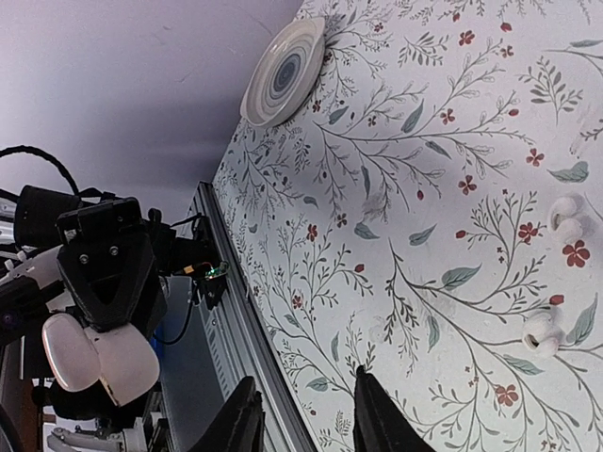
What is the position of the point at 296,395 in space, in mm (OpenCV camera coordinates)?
(-7, 184, 313)

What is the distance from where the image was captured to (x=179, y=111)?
1.977 ft

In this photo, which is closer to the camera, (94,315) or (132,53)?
(94,315)

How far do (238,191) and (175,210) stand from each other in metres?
0.29

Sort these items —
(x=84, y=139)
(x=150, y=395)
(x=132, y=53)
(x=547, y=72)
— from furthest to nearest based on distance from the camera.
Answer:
(x=150, y=395)
(x=84, y=139)
(x=132, y=53)
(x=547, y=72)

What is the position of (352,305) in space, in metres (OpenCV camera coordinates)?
(0.045, 0.072, 0.279)

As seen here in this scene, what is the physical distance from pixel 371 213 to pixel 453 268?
9.6 centimetres

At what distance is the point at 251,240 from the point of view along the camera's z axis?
1.502ft

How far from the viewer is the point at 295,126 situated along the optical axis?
1.376 feet

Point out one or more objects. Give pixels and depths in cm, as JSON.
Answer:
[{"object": "grey-ringed round plate", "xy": [283, 72], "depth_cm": 46.5}]

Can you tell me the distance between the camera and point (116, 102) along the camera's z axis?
0.53 m

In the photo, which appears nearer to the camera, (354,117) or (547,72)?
(547,72)

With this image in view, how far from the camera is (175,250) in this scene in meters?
0.50

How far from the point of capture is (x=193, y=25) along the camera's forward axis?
1.675 feet

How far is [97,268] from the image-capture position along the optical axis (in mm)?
173

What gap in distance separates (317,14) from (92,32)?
1.343ft

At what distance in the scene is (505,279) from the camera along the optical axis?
17.6 centimetres

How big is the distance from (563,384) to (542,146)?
0.15 meters
